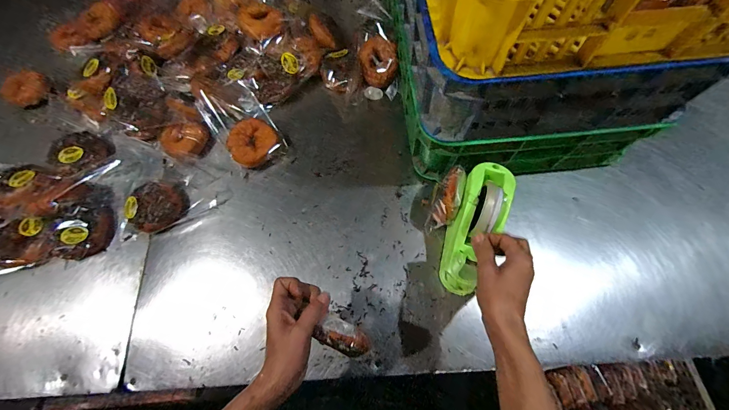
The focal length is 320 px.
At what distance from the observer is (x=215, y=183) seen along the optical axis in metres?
0.631

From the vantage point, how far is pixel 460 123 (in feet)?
1.563

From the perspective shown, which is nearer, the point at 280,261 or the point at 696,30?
the point at 696,30

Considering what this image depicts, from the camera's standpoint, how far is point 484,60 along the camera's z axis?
0.356 m

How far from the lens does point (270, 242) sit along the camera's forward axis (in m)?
0.587

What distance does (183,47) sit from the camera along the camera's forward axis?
2.266 feet

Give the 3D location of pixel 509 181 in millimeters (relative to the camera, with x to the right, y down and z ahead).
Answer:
(229, -38, 505)

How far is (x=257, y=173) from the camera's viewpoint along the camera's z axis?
63.7 centimetres

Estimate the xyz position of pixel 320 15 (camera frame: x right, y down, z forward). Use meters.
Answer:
(-0.101, -0.432, 0.730)

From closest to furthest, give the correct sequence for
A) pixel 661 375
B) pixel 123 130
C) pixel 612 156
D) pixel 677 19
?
pixel 677 19 → pixel 612 156 → pixel 123 130 → pixel 661 375

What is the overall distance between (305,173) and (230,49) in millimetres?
359

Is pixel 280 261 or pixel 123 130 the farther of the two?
pixel 123 130

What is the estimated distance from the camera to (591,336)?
1.685 feet

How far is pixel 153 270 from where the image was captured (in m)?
0.581

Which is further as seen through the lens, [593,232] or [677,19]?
[593,232]

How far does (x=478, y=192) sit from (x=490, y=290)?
169 millimetres

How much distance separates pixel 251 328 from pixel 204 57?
58.7 centimetres

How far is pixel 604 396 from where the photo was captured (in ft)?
2.830

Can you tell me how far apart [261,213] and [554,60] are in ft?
1.681

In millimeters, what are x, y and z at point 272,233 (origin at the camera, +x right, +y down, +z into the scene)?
(-170, 53, 593)

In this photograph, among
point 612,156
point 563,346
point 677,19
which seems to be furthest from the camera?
point 612,156

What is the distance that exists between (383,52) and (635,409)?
1116 millimetres

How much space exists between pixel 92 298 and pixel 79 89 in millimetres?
442
